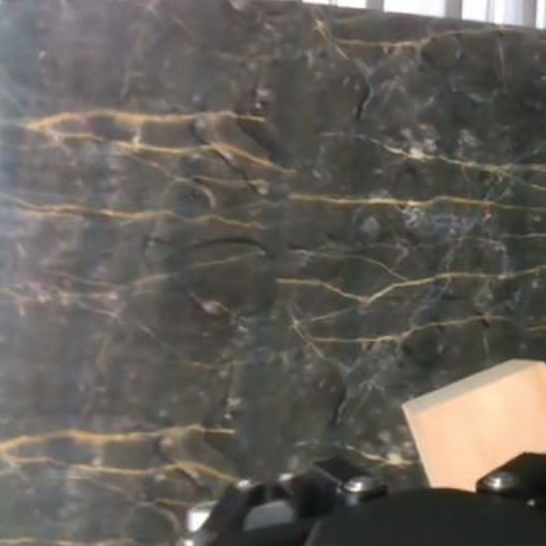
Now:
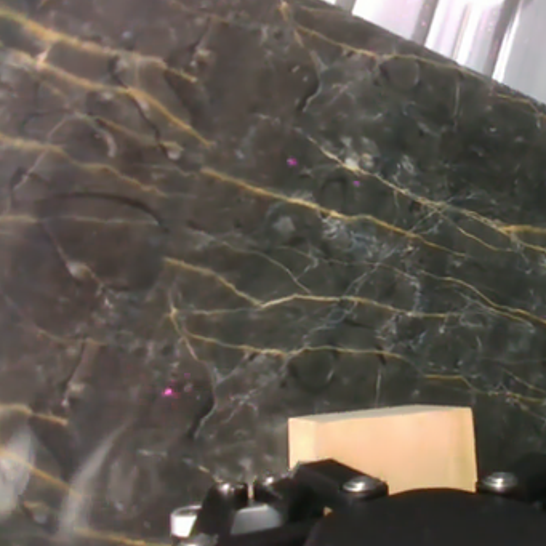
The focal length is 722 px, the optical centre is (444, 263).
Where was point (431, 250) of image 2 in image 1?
[509, 212]
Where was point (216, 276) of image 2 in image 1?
[324, 284]
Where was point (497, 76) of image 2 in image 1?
[537, 23]
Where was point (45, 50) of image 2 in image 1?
[137, 133]
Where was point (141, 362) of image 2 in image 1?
[280, 370]
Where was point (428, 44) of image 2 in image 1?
[462, 14]
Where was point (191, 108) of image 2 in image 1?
[266, 145]
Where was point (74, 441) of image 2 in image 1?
[242, 445]
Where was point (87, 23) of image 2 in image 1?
[162, 99]
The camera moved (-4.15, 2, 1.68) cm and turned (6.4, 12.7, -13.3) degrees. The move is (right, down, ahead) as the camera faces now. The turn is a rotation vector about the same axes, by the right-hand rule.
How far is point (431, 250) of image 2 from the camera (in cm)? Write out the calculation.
Same point in image 1: (509, 212)
Lens distortion: small
Without the rotation = (509, 212) rotated by (-6.4, -12.7, 13.3) degrees = (350, 290)
Disparity in x = 350 − 431 = -81 px
Pixels from centre = 350 − 444 = -94 px
Depth = (focal length × move right − pixels from centre × move ahead) ÷ disparity = (722 × (-4.15) − (-94) × 1.68) ÷ (-81) = (-2996.3 − (-157.92)) ÷ (-81) = -2838.38 ÷ (-81) = 35.0 cm
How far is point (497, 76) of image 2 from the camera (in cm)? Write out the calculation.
Same point in image 1: (537, 23)
Lens distortion: small
Without the rotation = (537, 23) rotated by (-6.4, -12.7, 13.3) degrees = (419, 120)
Disparity in x = 419 − 497 = -78 px
Pixels from centre = 419 − 444 = -25 px
Depth = (focal length × move right − pixels from centre × move ahead) ÷ disparity = (722 × (-4.15) − (-25) × 1.68) ÷ (-78) = (-2996.3 − (-42)) ÷ (-78) = -2954.3 ÷ (-78) = 37.9 cm
